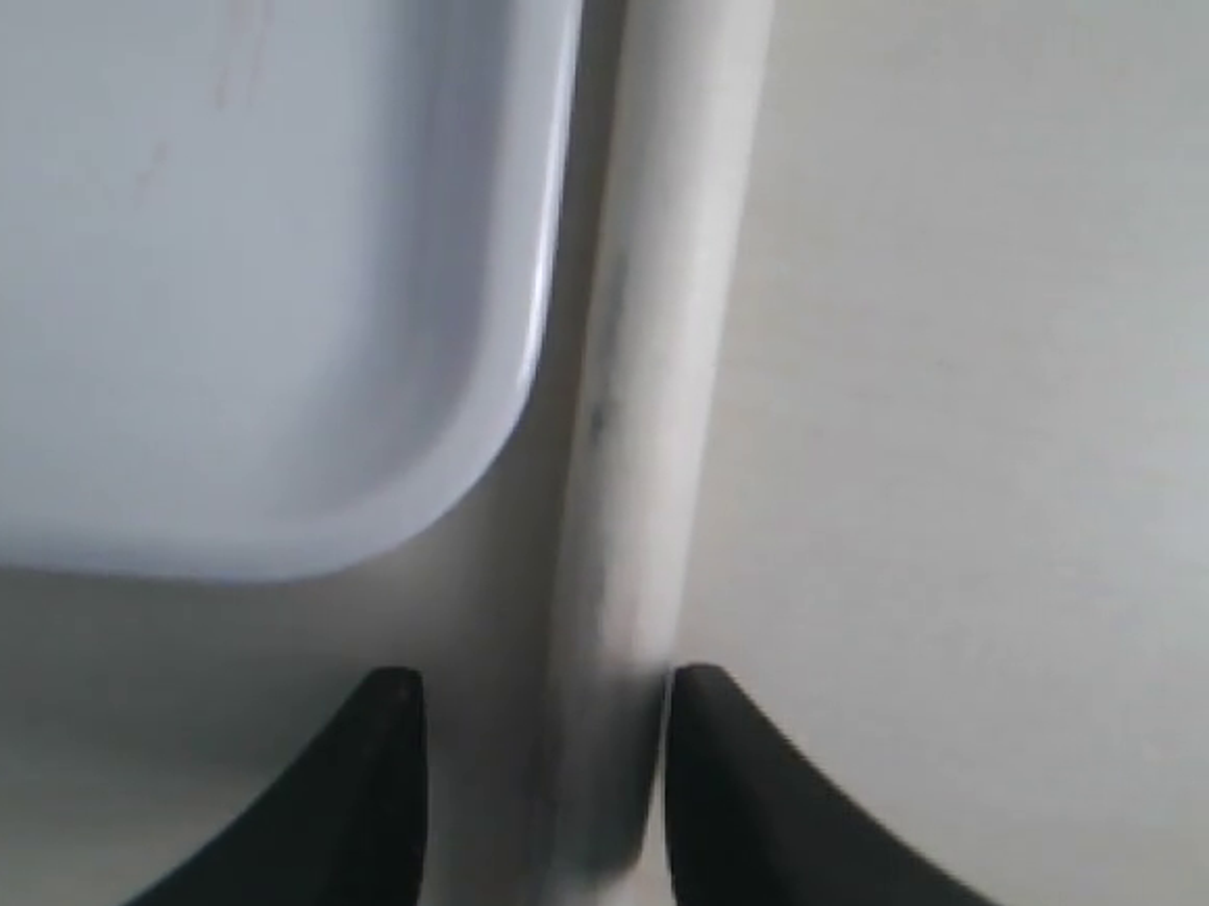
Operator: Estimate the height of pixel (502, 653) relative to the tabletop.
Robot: Its height is 0 mm.
